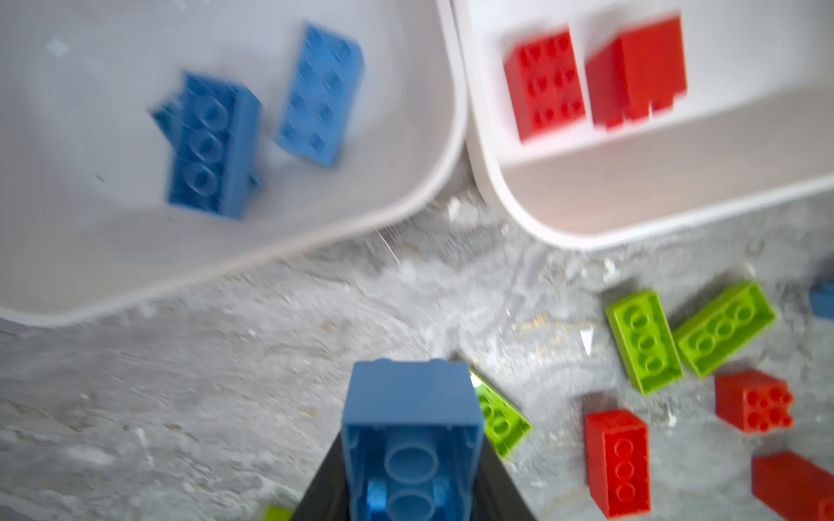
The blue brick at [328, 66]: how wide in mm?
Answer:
Around 32 millimeters.
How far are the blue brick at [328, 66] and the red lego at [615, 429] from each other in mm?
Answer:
Around 275 millimeters.
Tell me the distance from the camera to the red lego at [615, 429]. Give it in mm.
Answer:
Around 195 millimeters.
